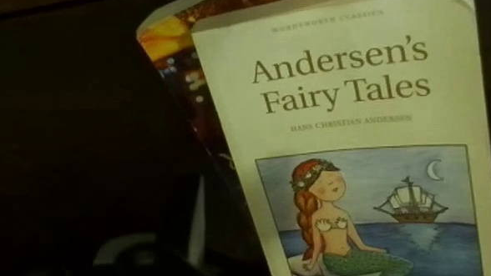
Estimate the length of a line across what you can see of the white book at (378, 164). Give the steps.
Real size ≈ 12.5 cm
Edges: (246, 200), (488, 136)
Size in pixels = √((488 − 246)² + (200 − 136)²) = 250 px
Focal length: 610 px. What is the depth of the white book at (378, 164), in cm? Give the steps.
Distance = focal length × real size ÷ size in pixels = 610 × 12.5 ÷ 250 = 30.5 cm
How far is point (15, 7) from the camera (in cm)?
33.9
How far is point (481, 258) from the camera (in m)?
0.314
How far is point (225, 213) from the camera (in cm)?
38.5
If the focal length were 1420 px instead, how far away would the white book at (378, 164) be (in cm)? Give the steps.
Distance = focal length × real size ÷ size in pixels = 1420 × 12.5 ÷ 250 = 71.0 cm
